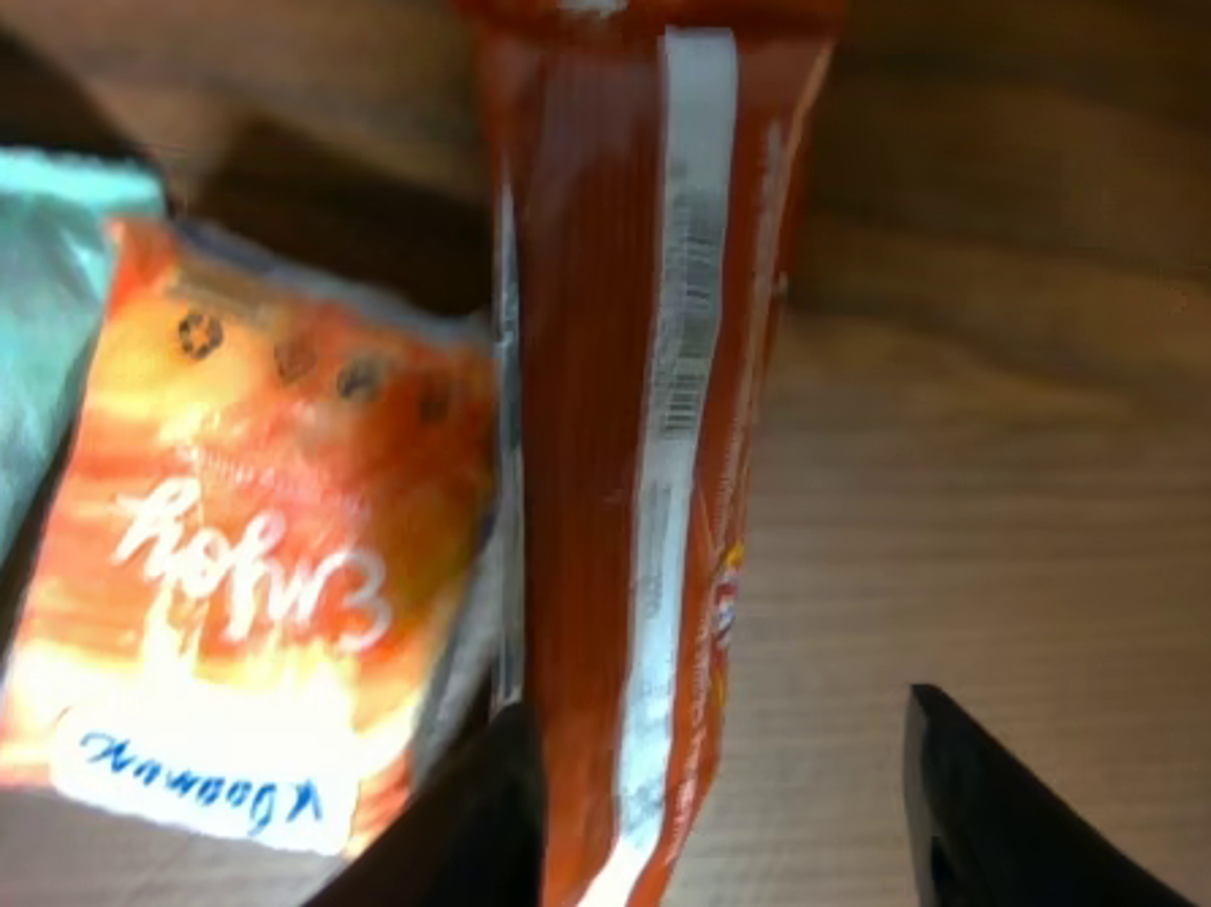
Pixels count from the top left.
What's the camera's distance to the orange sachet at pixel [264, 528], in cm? I'd say 10.1 cm.
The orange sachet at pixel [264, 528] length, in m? It comes to about 0.072 m.
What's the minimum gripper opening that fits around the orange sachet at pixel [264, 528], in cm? About 4.7 cm, judging by the image.
